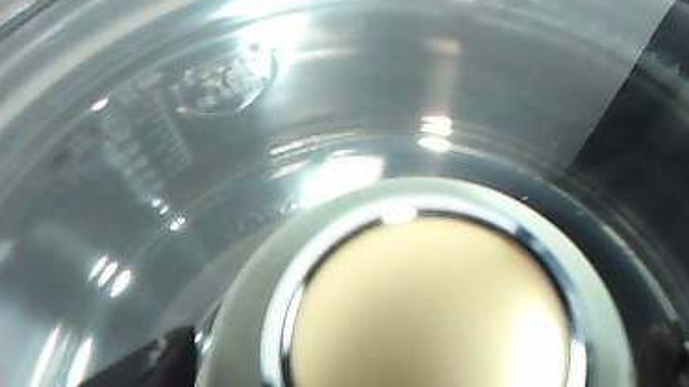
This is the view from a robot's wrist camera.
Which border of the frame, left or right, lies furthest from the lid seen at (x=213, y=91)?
right

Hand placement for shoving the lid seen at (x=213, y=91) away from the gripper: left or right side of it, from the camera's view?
right

